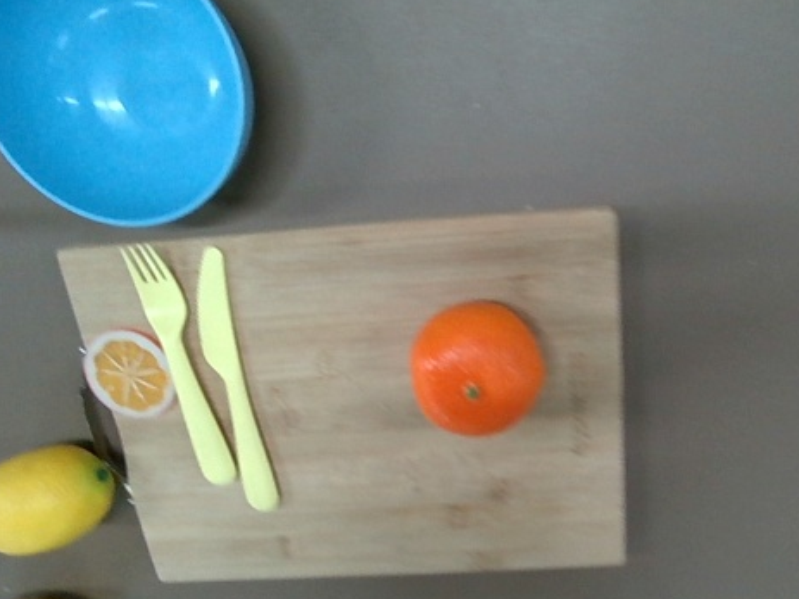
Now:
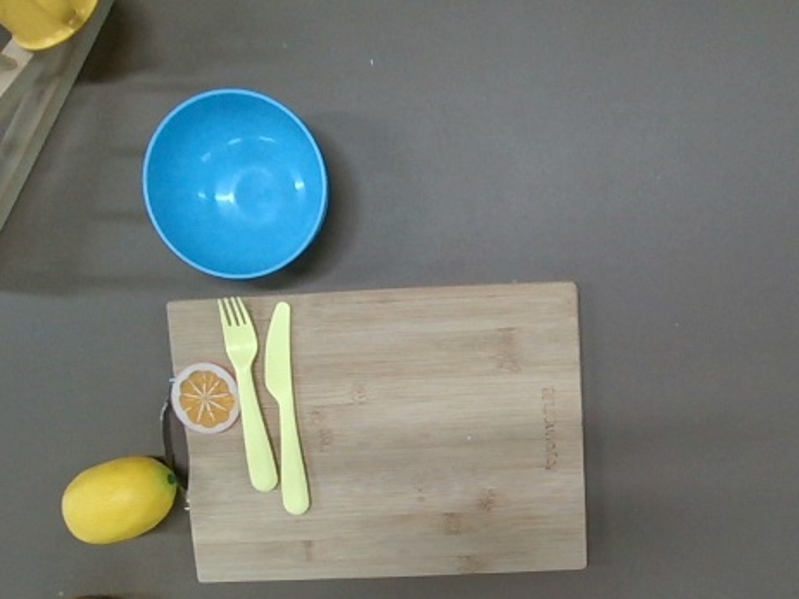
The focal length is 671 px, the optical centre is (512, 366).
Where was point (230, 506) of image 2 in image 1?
[182, 501]
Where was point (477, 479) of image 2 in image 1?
[486, 466]
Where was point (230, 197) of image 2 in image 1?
[112, 101]
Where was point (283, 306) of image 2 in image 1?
[214, 252]
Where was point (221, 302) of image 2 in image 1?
[126, 252]
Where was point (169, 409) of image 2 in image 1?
[87, 389]
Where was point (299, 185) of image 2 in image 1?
[208, 76]
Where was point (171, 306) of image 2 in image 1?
[63, 256]
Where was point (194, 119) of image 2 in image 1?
out of view
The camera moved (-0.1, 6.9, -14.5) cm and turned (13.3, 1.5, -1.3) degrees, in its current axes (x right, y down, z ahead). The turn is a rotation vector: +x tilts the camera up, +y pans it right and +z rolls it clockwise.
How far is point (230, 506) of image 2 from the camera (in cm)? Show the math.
Same point in image 1: (182, 501)
Lens distortion: small
Without the rotation = (182, 501) rotated by (-13.3, -1.5, 1.3) degrees = (128, 669)
Shift in y = 669 − 506 = 163 px
Pixels from centre = 669 − 366 = 303 px
Depth = (focal length × move down − pixels from centre × move ahead) ÷ shift = (671 × 6.9 − 303 × (-14.5)) ÷ 163 = (4629.9 − (-4393.5)) ÷ 163 = 9023.4 ÷ 163 = 55.4 cm
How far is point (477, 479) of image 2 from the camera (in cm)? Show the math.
Same point in image 1: (486, 466)
Lens distortion: small
Without the rotation = (486, 466) rotated by (-13.3, -1.5, 1.3) degrees = (462, 633)
Shift in y = 633 − 479 = 154 px
Pixels from centre = 633 − 366 = 267 px
Depth = (focal length × move down − pixels from centre × move ahead) ÷ shift = (671 × 6.9 − 267 × (-14.5)) ÷ 154 = (4629.9 − (-3871.5)) ÷ 154 = 8501.4 ÷ 154 = 55.2 cm
